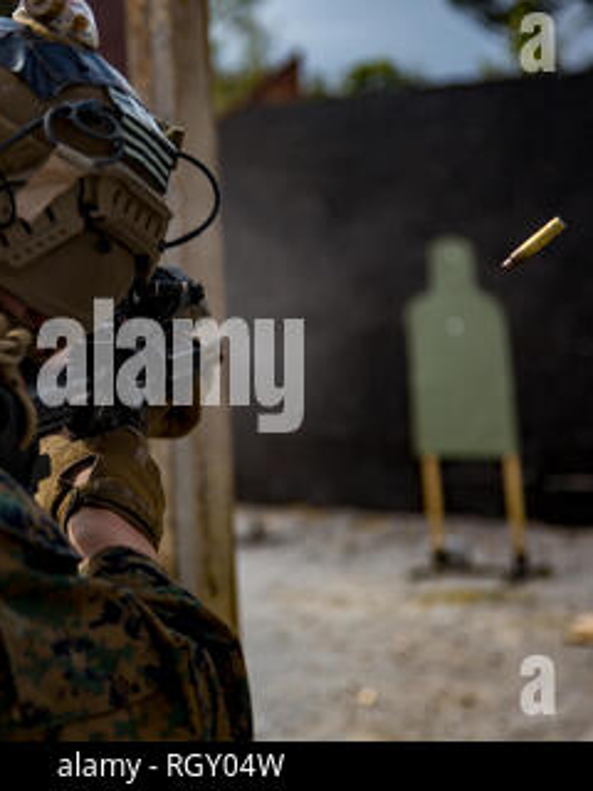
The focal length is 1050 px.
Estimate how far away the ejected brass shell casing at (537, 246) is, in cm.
135.3
